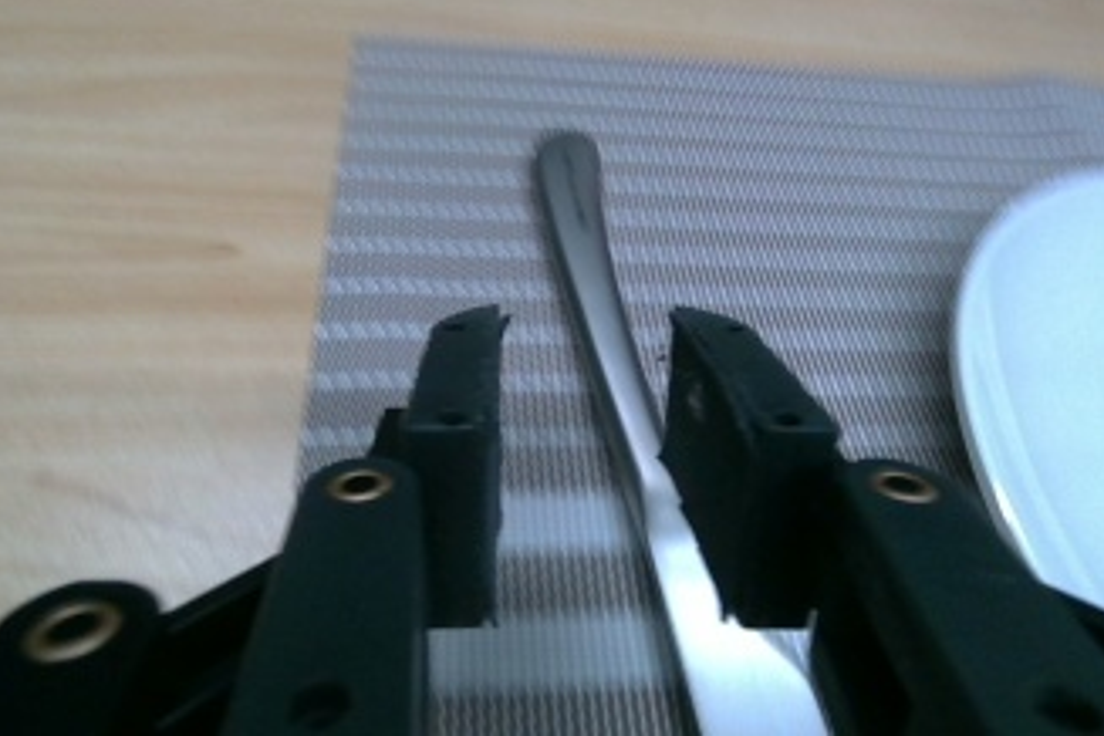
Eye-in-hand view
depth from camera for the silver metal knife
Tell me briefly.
12.1 centimeters or so.

